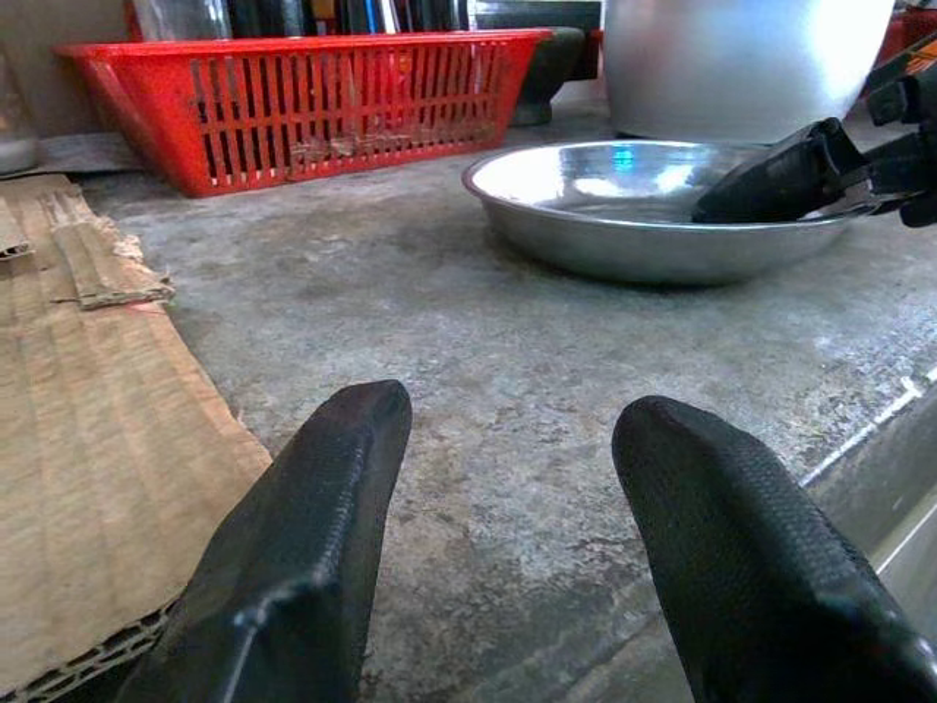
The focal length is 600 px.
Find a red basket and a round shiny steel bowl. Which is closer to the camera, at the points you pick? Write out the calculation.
Red basket: at (242, 113), depth ≈ 35.0 cm
Round shiny steel bowl: at (606, 194), depth ≈ 31.0 cm
Compare the depths: 31.0 < 35.0
Closer: round shiny steel bowl
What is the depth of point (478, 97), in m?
0.448
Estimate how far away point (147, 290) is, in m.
0.204
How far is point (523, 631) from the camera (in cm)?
10.0
